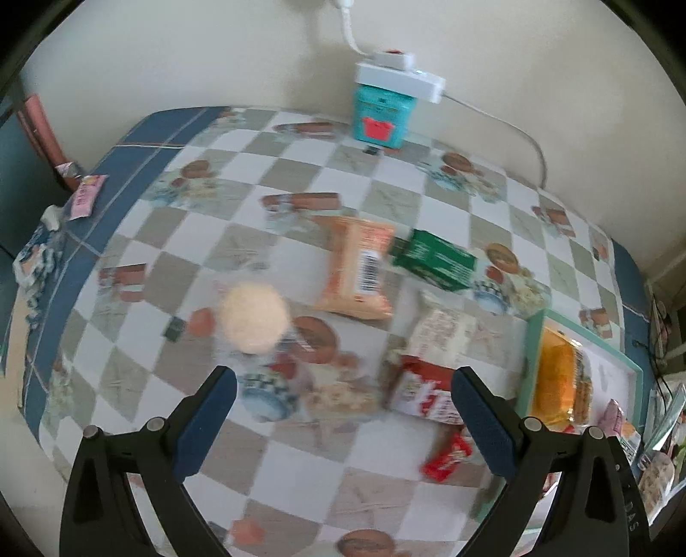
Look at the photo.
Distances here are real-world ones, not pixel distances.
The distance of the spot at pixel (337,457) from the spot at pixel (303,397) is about 0.059 m.
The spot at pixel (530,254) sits 0.284 m from the camera.
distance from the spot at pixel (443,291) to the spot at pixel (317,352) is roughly 0.138 m
